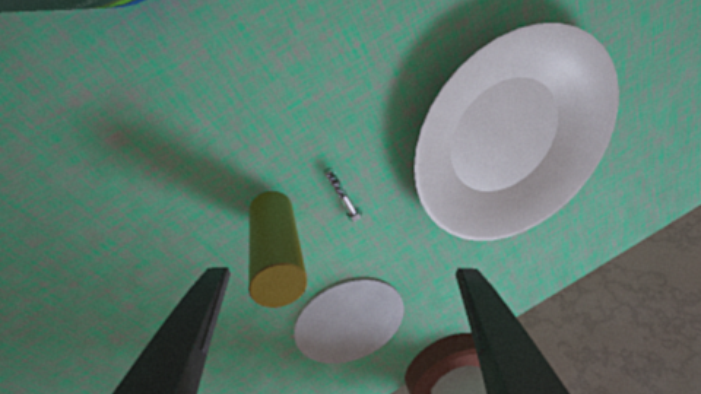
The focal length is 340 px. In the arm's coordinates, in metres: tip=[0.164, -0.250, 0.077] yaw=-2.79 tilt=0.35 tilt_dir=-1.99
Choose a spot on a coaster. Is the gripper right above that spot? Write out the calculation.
Coaster: at (348, 320)
Going straight down, the gripper lands at: (307, 165)
Error right in the picture: about 0.027 m
Error up in the picture: about -0.138 m
Picture right, in the arm's axes = (cos(yaw), sin(yaw)) = (cos(-2.79), sin(-2.79)) = (-0.939, -0.344)
Picture up, in the arm's axes = (-sin(yaw), cos(yaw)) = (0.344, -0.939)
Move = error right * picture right + error up * picture up = 0.027 * (-0.939, -0.344) + (-0.138) * (0.344, -0.939) = (-0.073, 0.120) m
New position = tip + move = (0.164, -0.250) + (-0.073, 0.120) = (0.091, -0.130) m
Distance to move = sqrt((-0.073)^2 + 0.120^2) = 0.140 m
Lined up (within 0.02 m)? 0.140 >= 0.02, so no
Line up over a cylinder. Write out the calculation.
Cylinder: at (275, 251)
Going straight down, the gripper lands at: (307, 165)
Error right in the picture: about -0.024 m
Error up in the picture: about -0.015 m
Picture right, in the arm's axes = (cos(yaw), sin(yaw)) = (cos(-2.79), sin(-2.79)) = (-0.939, -0.344)
Picture up, in the arm's axes = (-sin(yaw), cos(yaw)) = (0.344, -0.939)
Move = error right * picture right + error up * picture up = -0.024 * (-0.939, -0.344) + (-0.015) * (0.344, -0.939) = (0.017, 0.022) m
New position = tip + move = (0.164, -0.250) + (0.017, 0.022) = (0.181, -0.228) m
Distance to move = sqrt(0.017^2 + 0.022^2) = 0.028 m
Lined up already (within 0.02 m)? 0.028 >= 0.02, so no
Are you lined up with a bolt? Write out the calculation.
Bolt: at (343, 196)
Going straight down, the gripper lands at: (307, 165)
Error right in the picture: about 0.022 m
Error up in the picture: about -0.021 m
Picture right, in the arm's axes = (cos(yaw), sin(yaw)) = (cos(-2.79), sin(-2.79)) = (-0.939, -0.344)
Picture up, in the arm's axes = (-sin(yaw), cos(yaw)) = (0.344, -0.939)
Move = error right * picture right + error up * picture up = 0.022 * (-0.939, -0.344) + (-0.021) * (0.344, -0.939) = (-0.028, 0.012) m
New position = tip + move = (0.164, -0.250) + (-0.028, 0.012) = (0.136, -0.238) m
Distance to move = sqrt((-0.028)^2 + 0.012^2) = 0.030 m
Lined up (within 0.02 m)? 0.030 >= 0.02, so no
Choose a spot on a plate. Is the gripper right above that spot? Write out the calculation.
Plate: at (516, 132)
Going straight down, the gripper lands at: (307, 165)
Error right in the picture: about 0.144 m
Error up in the picture: about 0.011 m
Picture right, in the arm's axes = (cos(yaw), sin(yaw)) = (cos(-2.79), sin(-2.79)) = (-0.939, -0.344)
Picture up, in the arm's axes = (-sin(yaw), cos(yaw)) = (0.344, -0.939)
Move = error right * picture right + error up * picture up = 0.144 * (-0.939, -0.344) + 0.011 * (0.344, -0.939) = (-0.131, -0.060) m
New position = tip + move = (0.164, -0.250) + (-0.131, -0.060) = (0.033, -0.310) m
Distance to move = sqrt((-0.131)^2 + (-0.060)^2) = 0.144 m
Lined up (within 0.02 m)? 0.144 >= 0.02, so no
